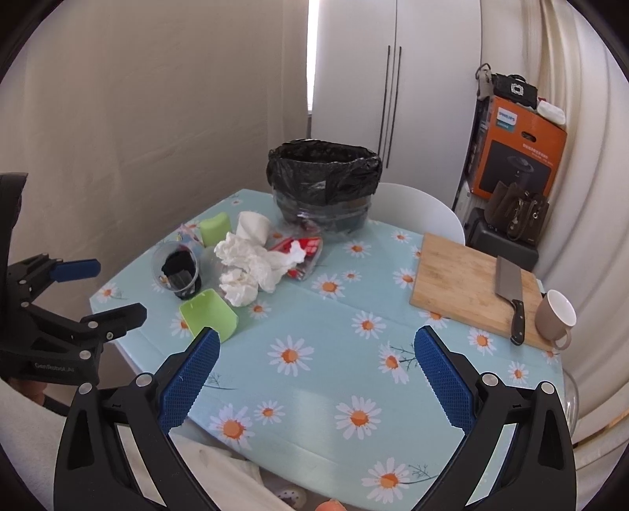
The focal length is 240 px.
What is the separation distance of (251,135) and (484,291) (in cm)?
108.2

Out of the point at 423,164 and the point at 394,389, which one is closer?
the point at 394,389

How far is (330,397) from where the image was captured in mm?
282

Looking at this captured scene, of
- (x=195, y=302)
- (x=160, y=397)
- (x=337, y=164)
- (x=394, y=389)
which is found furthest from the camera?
(x=337, y=164)

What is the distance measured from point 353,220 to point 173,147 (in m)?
0.658

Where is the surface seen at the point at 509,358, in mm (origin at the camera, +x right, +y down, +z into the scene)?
(354, 175, 302)

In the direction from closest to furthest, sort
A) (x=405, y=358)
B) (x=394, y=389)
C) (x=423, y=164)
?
1. (x=394, y=389)
2. (x=405, y=358)
3. (x=423, y=164)

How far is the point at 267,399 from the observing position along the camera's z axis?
27.4cm

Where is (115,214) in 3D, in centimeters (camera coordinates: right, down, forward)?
(-60.3, -14.3, 54.4)

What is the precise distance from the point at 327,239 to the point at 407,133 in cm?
110.5

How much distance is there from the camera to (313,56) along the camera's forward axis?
3.624 feet

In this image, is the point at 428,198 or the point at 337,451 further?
the point at 428,198

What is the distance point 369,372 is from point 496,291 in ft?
1.092

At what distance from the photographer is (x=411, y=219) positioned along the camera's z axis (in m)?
0.661

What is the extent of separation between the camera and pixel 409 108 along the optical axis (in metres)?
1.097

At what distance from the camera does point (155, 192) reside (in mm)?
661

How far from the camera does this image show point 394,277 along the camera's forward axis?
463mm

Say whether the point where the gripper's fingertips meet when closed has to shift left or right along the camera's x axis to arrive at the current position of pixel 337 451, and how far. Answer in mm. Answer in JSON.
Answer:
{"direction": "right", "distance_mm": 28}

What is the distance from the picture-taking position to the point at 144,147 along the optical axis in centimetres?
55.9

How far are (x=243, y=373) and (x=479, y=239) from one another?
3.442ft

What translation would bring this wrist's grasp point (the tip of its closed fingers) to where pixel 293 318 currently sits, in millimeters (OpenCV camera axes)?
(-33, 55, 253)

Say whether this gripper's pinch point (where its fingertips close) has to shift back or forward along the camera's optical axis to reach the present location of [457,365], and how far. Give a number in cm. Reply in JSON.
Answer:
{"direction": "back", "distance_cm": 5.6}

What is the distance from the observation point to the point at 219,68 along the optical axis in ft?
2.145

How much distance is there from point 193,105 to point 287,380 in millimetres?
887

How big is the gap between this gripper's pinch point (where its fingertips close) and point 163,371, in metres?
0.082

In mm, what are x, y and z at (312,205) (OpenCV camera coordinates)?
(-2, -108, 459)

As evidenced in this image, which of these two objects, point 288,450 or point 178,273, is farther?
point 178,273
